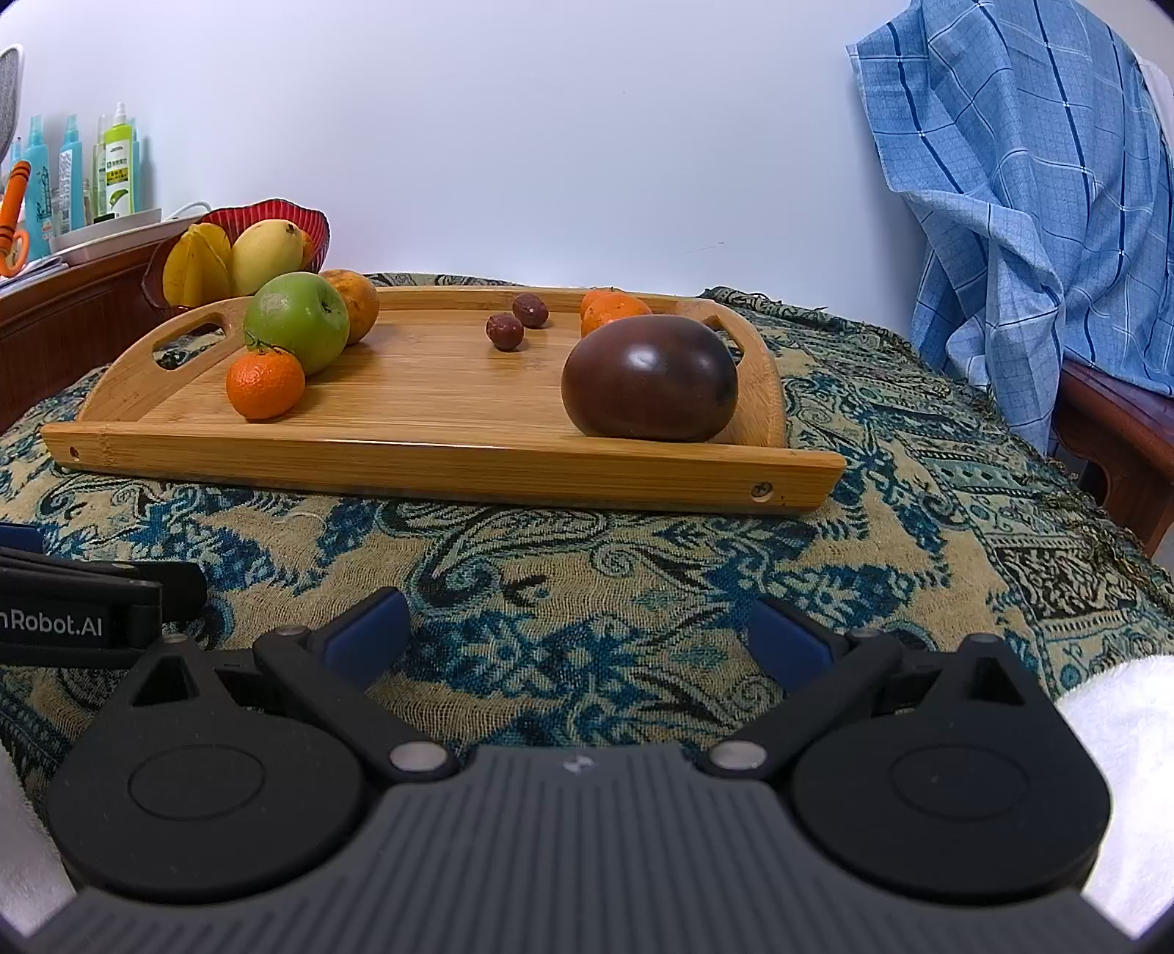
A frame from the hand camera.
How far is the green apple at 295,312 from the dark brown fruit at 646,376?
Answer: That's roughly 18.1 centimeters.
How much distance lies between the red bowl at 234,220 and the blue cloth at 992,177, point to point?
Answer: Around 92.9 centimeters, point to point.
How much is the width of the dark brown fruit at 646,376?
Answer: roughly 4.5 centimeters
